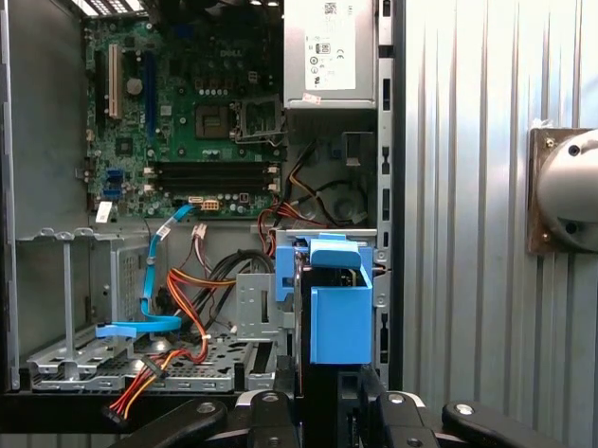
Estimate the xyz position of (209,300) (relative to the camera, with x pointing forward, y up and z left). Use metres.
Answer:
(0.463, -0.095, 0.111)

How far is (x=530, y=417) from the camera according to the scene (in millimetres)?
488

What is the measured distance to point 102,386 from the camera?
318 millimetres

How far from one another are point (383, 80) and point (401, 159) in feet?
0.224

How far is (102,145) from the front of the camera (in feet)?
1.521

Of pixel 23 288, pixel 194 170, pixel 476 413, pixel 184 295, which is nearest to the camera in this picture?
pixel 476 413

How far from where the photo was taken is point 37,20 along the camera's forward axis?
384 millimetres

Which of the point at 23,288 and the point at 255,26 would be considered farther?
the point at 255,26

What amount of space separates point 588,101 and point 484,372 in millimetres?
376

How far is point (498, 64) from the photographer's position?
47.8 cm

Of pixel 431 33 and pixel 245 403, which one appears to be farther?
pixel 431 33

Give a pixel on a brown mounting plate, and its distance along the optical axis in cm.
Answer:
(535, 235), 47.3 cm

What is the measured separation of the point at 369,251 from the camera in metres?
0.311

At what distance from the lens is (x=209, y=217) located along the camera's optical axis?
0.471 m

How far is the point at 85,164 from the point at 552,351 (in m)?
0.643

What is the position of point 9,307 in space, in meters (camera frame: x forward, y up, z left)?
(0.317, -0.071, 0.249)

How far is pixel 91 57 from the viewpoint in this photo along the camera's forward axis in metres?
0.461

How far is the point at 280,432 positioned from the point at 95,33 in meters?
0.530
